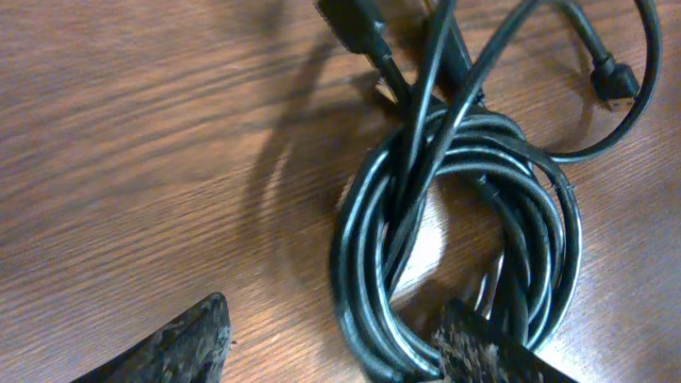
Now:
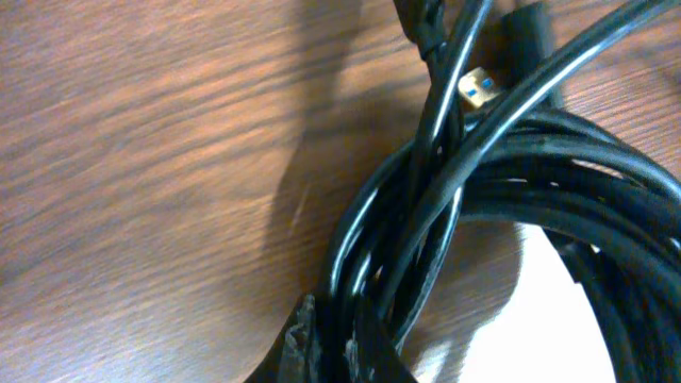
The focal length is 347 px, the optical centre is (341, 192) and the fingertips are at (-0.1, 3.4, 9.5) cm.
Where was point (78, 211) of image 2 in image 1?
[41, 197]
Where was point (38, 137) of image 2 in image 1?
[4, 135]
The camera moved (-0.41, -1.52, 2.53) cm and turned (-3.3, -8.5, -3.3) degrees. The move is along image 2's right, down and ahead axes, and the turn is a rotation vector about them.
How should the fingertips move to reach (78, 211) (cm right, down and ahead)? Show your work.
Same point in image 1: (41, 197)
Lens distortion: small
With the camera's turn undone = (41, 197) rotated by (3.3, 8.5, 3.3) degrees = (121, 163)
Parallax in y = 163 - 211 = -48 px
Pixels from centre = 163 - 192 = -29 px
Depth = (focal length × move down - pixels from centre × move ahead) / parallax = (347 × (-1.52) - (-29) × 2.53) / (-48) = (-527.44 - (-73.37)) / (-48) = -454.07 / (-48) = 9.5 cm
Right of the camera = (x - centre x) × depth / focal length = (78 - 341) × 9.5 / 347 = -7.2 cm
Down from the camera = (y - centre y) × depth / focal length = (211 - 192) × 9.5 / 347 = 0.5 cm
From the fingertips = (right, down, depth) - fingertips = (-7.2, 0.5, 9.5) - (-0.1, 3.4, 9.5) = (-7.1, -2.9, 0.0) cm
Between the fingers? no
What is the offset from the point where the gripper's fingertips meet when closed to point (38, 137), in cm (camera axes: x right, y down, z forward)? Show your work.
Same point in image 1: (4, 135)
Lens distortion: small
With the camera's turn undone = (4, 135) rotated by (3.3, 8.5, 3.3) degrees = (93, 106)
Parallax in x = 93 - 38 = 55 px
Pixels from centre = 93 - 341 = -248 px
Depth = (focal length × move right - pixels from centre × move ahead) / parallax = (347 × (-0.41) - (-248) × 2.53) / 55 = (-142.27 - (-627.44)) / 55 = 485.17 / 55 = 8.8 cm
Right of the camera = (x - centre x) × depth / focal length = (38 - 341) × 8.8 / 347 = -7.7 cm
Down from the camera = (y - centre y) × depth / focal length = (137 - 192) × 8.8 / 347 = -1.4 cm
From the fingertips = (right, down, depth) - fingertips = (-7.7, -1.4, 8.8) - (-0.1, 3.4, 9.5) = (-7.6, -4.8, -0.7) cm
Between the fingers? no
